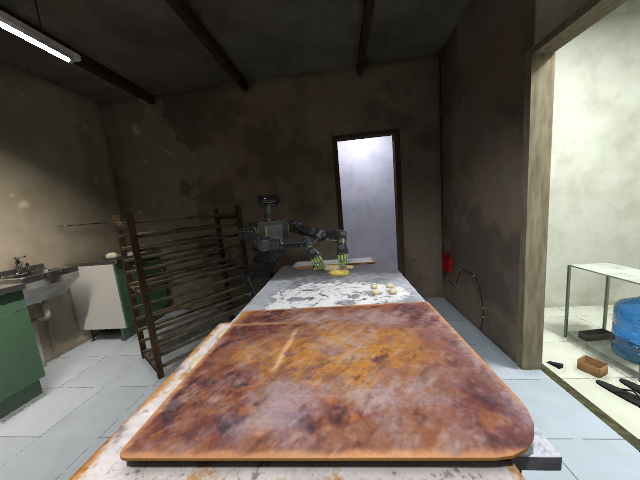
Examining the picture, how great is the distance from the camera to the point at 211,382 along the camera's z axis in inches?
22.67

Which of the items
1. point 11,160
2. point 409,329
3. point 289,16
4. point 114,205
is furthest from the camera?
point 114,205

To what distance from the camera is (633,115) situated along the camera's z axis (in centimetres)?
213.4

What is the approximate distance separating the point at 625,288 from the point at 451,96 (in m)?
2.535

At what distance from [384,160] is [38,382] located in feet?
14.338

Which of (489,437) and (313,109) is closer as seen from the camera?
(489,437)

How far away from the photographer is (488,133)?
5.936 ft

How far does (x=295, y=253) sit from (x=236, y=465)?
102.31 inches

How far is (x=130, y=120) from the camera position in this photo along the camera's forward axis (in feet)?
9.590

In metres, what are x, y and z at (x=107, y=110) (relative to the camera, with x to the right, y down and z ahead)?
(-2.591, -1.579, 2.929)

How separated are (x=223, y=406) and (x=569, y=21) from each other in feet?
6.736

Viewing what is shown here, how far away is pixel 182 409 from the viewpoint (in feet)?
1.647

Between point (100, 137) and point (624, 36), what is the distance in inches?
211.27

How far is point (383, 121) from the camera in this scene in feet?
8.808

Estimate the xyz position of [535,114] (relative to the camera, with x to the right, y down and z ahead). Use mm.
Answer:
(1258, -733, 1402)

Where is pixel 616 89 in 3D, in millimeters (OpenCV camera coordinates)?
(2613, -1326, 2116)

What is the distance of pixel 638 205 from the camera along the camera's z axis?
2235mm

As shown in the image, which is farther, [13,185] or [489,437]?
[13,185]

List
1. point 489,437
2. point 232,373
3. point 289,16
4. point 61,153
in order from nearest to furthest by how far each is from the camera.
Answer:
point 489,437 < point 232,373 < point 289,16 < point 61,153

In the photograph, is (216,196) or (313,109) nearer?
(313,109)

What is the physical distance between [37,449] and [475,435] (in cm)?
226.7

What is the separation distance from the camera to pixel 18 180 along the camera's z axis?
84.29 inches

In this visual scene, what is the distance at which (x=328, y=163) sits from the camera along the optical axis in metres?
2.801
